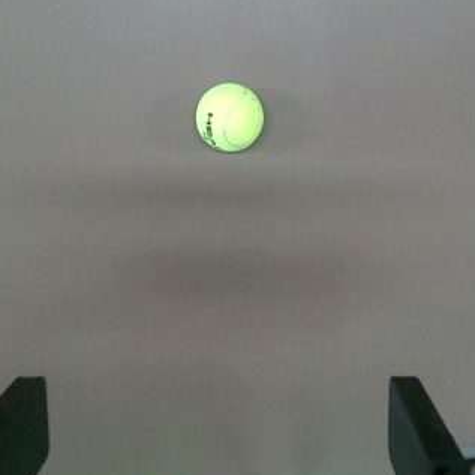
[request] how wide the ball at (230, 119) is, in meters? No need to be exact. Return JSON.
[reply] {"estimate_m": 0.07}
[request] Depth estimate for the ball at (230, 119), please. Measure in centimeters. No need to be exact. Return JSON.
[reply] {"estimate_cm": 54}
